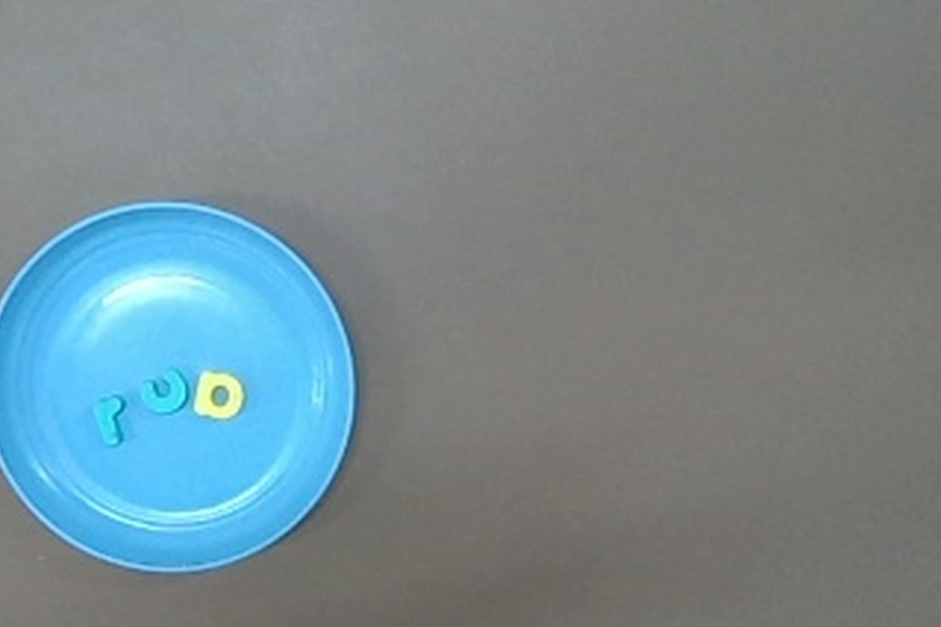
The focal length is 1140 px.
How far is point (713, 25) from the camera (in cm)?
59.9
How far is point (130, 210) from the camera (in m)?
0.58
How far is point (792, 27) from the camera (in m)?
0.60
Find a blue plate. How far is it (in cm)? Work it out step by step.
Pixel: (169, 366)
Edge pixels: (169, 204), (169, 569)
Size in pixels = 569 − 204 = 365 px
True size ≈ 19.6 cm
Depth = focal length × true size / size in pixels = 1140 × 19.6 / 365 = 61.2 cm
